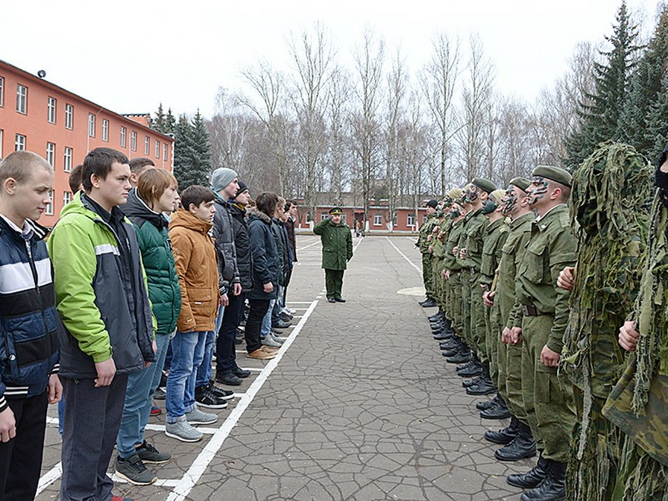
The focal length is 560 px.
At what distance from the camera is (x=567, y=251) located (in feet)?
12.5

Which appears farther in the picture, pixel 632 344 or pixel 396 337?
pixel 396 337

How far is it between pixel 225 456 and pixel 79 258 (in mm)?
2078

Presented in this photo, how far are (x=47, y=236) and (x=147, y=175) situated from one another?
3.59ft

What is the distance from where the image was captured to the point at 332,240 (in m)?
12.6

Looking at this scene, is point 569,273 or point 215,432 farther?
point 215,432

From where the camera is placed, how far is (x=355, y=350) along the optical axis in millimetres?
8057

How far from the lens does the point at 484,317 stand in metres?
6.18

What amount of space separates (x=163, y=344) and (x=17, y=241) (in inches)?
64.1

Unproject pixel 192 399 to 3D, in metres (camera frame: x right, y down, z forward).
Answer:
(-1.28, 1.35, 5.10)

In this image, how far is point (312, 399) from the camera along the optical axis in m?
5.78

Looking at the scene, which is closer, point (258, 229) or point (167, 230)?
point (167, 230)

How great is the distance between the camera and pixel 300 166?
211ft

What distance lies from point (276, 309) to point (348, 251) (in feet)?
11.0

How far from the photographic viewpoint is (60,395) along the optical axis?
124 inches

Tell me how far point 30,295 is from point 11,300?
0.09 m

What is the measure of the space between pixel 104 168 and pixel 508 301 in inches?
125

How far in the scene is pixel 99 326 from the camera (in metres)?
3.12

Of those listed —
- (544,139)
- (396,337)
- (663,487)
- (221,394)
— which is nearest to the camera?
(663,487)

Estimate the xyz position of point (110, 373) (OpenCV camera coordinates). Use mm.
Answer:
(-1256, 694, 3158)

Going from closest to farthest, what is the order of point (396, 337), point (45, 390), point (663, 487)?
1. point (663, 487)
2. point (45, 390)
3. point (396, 337)

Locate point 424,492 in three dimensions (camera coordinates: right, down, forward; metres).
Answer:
(0.61, 1.64, 3.82)

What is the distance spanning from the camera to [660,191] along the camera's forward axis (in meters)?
2.30
